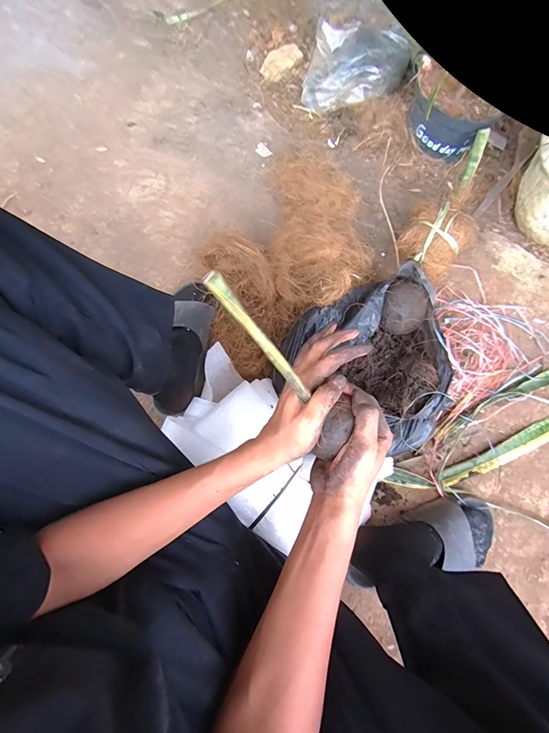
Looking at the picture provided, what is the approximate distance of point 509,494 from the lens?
0.58 m

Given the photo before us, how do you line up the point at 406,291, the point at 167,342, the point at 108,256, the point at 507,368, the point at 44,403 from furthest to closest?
1. the point at 108,256
2. the point at 507,368
3. the point at 406,291
4. the point at 167,342
5. the point at 44,403

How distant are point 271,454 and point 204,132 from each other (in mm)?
764

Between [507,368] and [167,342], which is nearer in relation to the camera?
[167,342]

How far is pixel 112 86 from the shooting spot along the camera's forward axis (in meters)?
0.79

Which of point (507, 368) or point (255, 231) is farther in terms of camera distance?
point (255, 231)

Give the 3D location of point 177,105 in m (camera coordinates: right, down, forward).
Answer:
(-0.222, -0.599, 0.773)

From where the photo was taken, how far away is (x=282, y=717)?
0.850 ft

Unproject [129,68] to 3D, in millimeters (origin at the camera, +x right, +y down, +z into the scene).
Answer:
(-349, -715, 811)

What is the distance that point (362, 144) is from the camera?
0.71 meters

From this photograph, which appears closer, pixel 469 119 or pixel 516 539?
pixel 516 539

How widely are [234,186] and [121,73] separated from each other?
44.0 cm

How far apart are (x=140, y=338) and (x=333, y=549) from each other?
323 mm

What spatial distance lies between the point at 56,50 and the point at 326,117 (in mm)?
704

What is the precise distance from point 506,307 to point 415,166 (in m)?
0.34

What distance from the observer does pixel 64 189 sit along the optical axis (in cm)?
73.9

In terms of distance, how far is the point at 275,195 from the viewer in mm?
695

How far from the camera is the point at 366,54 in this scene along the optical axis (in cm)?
68.4

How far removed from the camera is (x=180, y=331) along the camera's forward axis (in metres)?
0.56

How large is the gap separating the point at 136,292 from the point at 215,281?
0.22 m

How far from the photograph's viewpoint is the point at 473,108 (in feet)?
2.08

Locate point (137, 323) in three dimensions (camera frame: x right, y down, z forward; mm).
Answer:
(-171, -53, 419)

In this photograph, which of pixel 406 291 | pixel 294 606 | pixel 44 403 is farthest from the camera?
pixel 406 291
